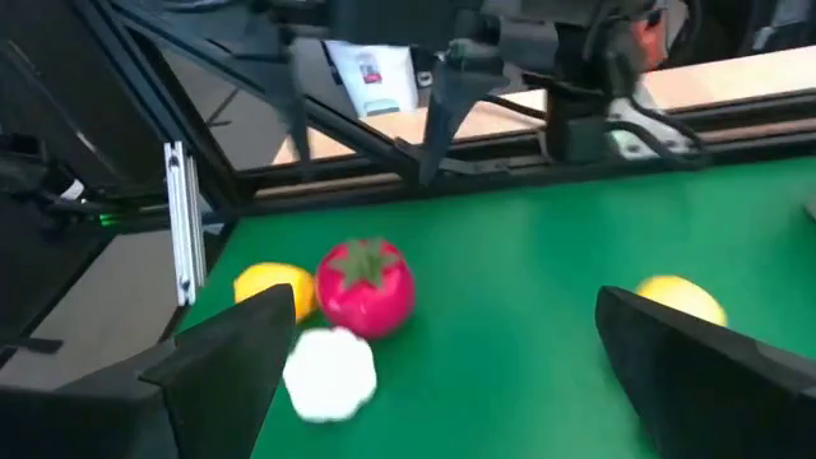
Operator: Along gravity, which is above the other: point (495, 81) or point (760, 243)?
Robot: point (495, 81)
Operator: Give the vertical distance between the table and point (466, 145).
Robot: 0.02 m
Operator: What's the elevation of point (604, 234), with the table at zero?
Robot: 0.00 m
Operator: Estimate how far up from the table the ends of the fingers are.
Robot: 0.17 m
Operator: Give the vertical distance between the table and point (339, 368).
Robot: 0.04 m
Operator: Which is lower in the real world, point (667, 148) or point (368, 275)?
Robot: point (667, 148)
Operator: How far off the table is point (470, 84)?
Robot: 0.16 m
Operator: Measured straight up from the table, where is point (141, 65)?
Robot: 0.17 m
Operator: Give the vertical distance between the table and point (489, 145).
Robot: 0.02 m
